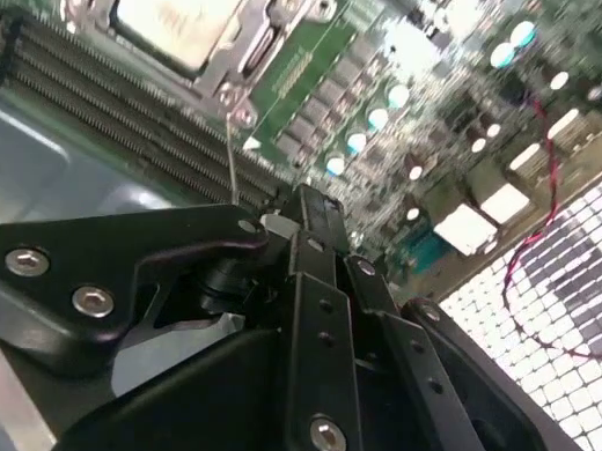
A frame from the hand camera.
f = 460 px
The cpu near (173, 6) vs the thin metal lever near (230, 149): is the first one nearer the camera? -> Yes.
